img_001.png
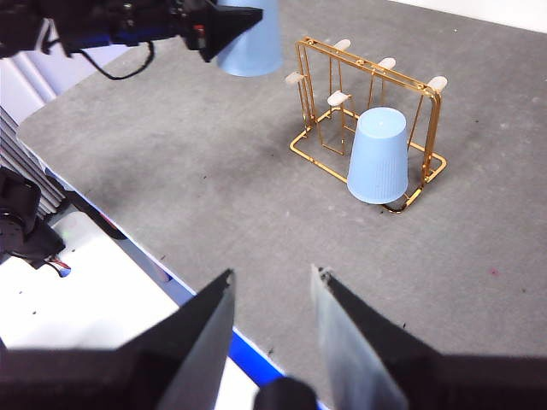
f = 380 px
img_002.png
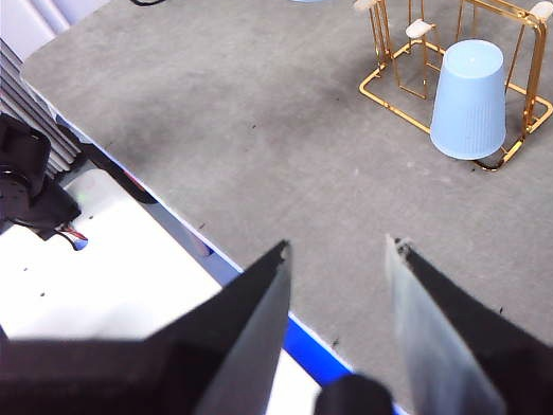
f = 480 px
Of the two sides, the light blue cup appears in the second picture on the right.
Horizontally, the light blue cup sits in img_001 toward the right.
